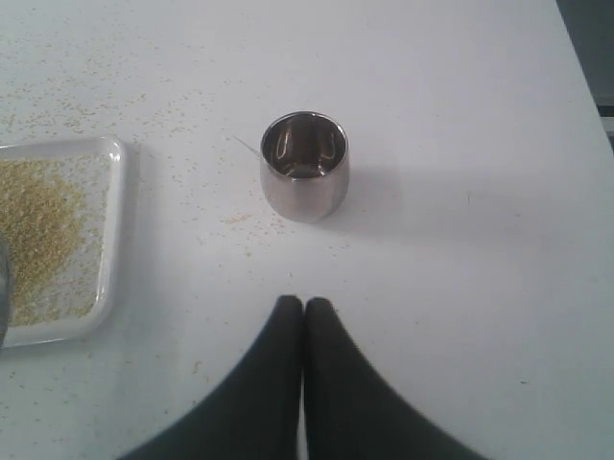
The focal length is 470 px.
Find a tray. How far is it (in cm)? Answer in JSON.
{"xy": [71, 306], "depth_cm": 38.3}
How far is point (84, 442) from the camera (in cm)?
33.3
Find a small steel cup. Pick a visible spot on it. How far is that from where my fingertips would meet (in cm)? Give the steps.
Where the fingertips would meet: pixel (303, 336), depth ≈ 12.0 cm
Small steel cup: pixel (303, 146), depth ≈ 40.5 cm
Forward = object depth − fingertip depth = 40.5 − 12.0 = 28.5 cm
Right of the fingertips ≈ -0.1 cm
Down from the fingertips ≈ -8.7 cm
Distance = √(forward² + right² + down²) = √(28.5² + (-0.1)² + (-8.7)²) = 29.8 cm
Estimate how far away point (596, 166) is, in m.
0.436
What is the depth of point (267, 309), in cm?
37.7
